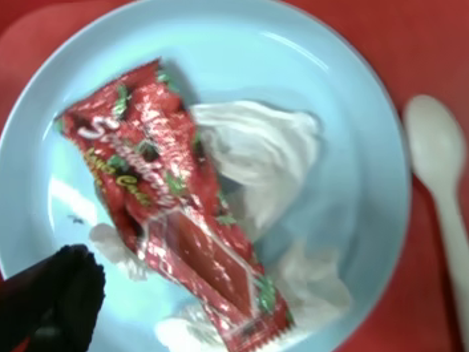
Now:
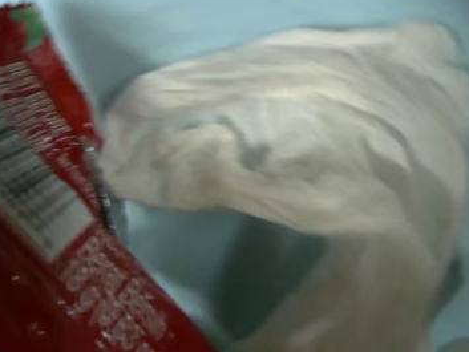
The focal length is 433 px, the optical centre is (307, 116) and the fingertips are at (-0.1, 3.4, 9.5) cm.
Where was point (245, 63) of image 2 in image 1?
[229, 111]
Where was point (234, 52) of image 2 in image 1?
[226, 105]
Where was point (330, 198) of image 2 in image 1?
[252, 172]
